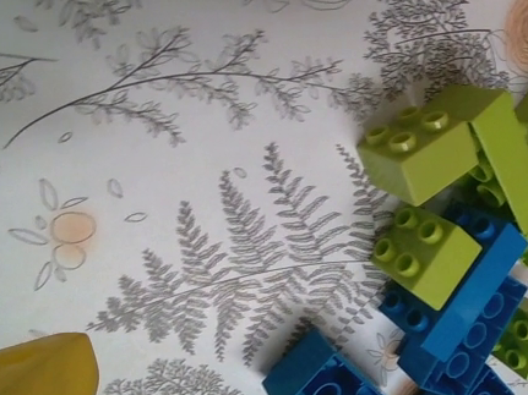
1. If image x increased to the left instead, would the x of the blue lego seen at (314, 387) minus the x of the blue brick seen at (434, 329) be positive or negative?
positive
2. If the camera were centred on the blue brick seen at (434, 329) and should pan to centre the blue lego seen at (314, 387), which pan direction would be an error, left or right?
right
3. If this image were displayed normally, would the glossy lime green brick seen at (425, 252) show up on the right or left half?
right
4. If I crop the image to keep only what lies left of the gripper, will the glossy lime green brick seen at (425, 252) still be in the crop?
no
